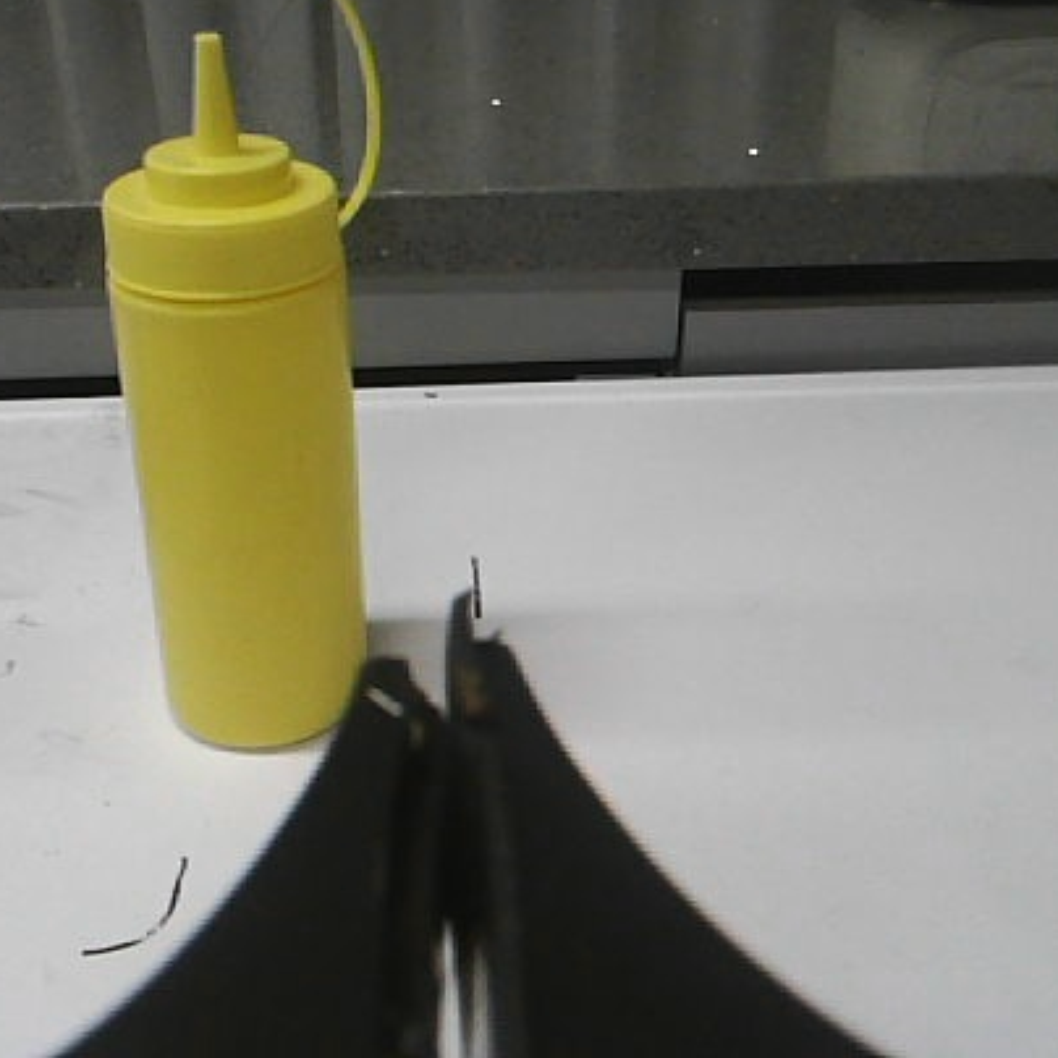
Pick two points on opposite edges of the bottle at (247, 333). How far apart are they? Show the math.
Actual size ≈ 6.2 cm
Opposite edges: (116, 331), (349, 336)
Size in pixels = √((349 − 116)² + (336 − 331)²) = 233 px
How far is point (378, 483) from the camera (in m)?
0.522
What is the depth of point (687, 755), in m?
0.374
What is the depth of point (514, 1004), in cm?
6.4
